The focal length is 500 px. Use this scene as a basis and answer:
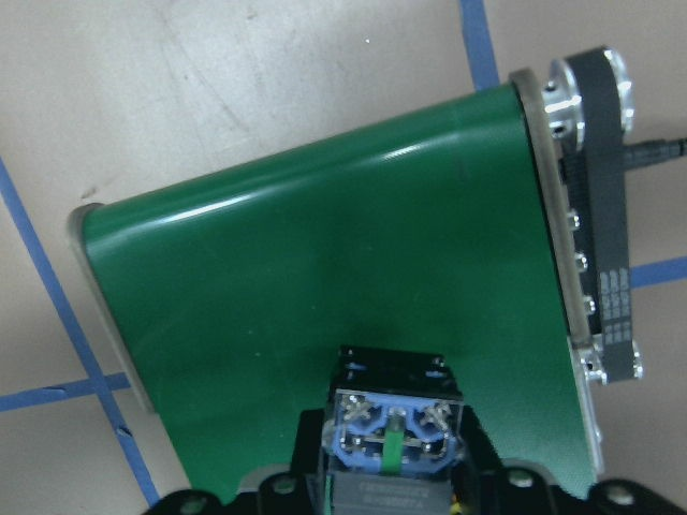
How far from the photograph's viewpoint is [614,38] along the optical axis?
0.189m

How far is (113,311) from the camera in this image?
0.577ft

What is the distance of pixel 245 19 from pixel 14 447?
0.294 metres

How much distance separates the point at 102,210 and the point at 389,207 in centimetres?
10.0

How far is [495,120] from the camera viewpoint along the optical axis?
13.9 centimetres

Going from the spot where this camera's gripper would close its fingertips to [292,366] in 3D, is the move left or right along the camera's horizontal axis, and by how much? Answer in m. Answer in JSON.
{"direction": "left", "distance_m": 0.031}

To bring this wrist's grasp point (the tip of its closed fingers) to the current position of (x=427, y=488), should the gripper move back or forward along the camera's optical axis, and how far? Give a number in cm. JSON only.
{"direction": "back", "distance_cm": 2.2}

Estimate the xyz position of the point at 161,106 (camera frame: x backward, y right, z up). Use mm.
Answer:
(-228, -85, 70)

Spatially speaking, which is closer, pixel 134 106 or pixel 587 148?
pixel 587 148

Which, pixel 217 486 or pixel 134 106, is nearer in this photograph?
pixel 217 486

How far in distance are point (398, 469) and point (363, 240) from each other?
6.7 centimetres

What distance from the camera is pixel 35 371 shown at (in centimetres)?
28.9

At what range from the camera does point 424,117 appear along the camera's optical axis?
0.145m

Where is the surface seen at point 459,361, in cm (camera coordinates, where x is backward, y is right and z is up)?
(-16.2, 3.7, -3.3)

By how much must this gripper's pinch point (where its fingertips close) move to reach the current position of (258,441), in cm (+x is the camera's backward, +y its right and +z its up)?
(-2.4, -4.5, -1.0)

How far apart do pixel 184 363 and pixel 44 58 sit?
0.163m

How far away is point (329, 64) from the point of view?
0.210 m

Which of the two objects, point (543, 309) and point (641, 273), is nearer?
point (543, 309)

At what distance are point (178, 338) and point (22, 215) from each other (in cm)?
14.7

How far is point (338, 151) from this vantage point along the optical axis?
0.492 ft

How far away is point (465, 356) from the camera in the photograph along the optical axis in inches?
6.36

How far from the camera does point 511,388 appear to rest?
0.162 meters

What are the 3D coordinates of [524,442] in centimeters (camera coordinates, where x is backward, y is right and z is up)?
(-16.8, 6.0, -6.2)

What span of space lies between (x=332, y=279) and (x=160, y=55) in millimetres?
138

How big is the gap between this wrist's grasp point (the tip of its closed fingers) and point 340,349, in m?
0.032

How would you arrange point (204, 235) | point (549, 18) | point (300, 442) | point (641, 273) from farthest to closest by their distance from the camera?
point (641, 273) > point (549, 18) > point (204, 235) > point (300, 442)

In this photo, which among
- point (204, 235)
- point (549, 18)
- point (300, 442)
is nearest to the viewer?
point (300, 442)
